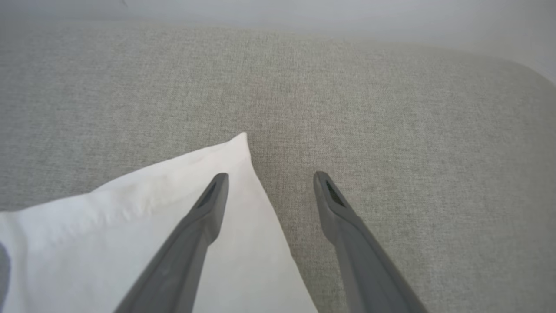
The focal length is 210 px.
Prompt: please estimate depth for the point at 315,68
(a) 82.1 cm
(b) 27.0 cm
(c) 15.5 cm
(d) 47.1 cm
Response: (c)

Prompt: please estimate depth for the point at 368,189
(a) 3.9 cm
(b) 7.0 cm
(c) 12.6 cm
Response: (c)

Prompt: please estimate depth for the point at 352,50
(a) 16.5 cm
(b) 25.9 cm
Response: (a)

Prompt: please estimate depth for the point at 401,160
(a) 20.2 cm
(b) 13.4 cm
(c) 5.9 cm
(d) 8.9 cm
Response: (b)

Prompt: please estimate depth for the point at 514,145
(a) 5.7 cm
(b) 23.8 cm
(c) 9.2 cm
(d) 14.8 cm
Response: (d)

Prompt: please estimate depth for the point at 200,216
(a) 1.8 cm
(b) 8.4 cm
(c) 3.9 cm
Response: (b)

